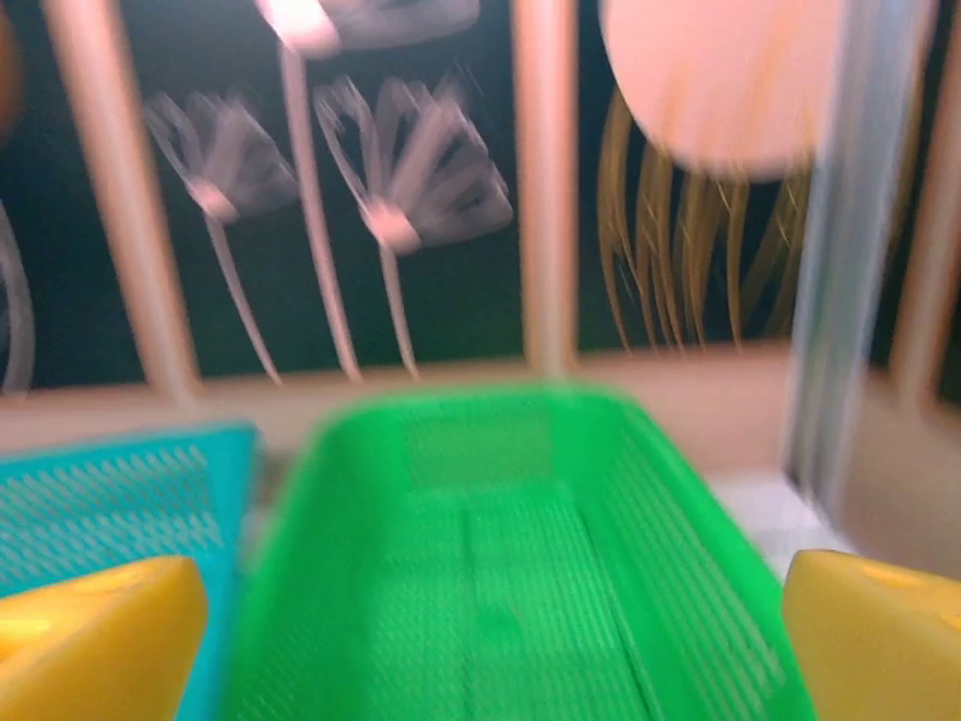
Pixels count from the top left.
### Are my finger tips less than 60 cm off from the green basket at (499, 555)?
yes

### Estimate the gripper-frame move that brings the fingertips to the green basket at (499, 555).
1.2 cm to the right; 26.6 cm down; 28.1 cm forward

